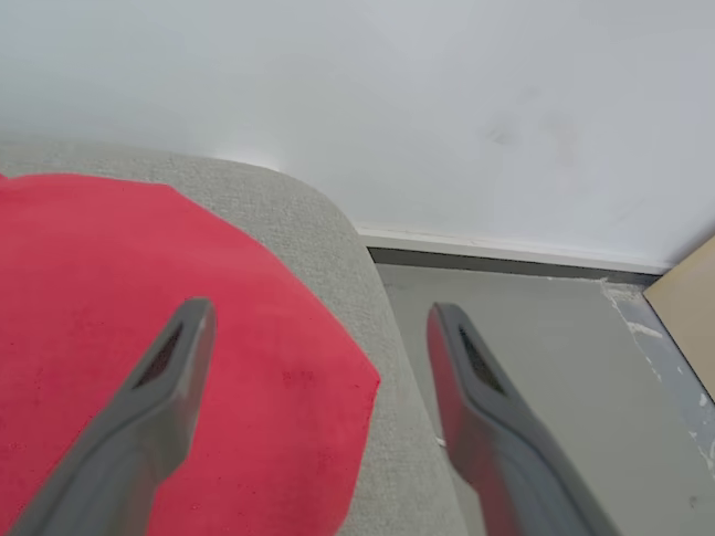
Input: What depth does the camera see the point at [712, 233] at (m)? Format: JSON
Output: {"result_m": 1.064}
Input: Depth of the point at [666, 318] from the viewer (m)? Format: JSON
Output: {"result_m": 1.145}
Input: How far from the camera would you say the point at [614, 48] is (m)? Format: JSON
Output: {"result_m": 0.657}
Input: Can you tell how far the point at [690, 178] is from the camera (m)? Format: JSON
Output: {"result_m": 0.928}
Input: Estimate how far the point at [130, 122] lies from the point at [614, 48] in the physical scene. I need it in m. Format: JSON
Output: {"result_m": 0.572}
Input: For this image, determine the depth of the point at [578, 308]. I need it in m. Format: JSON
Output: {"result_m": 1.140}
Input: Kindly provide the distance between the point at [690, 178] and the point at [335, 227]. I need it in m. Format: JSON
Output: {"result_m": 0.777}
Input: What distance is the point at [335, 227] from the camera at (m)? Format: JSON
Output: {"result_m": 0.415}
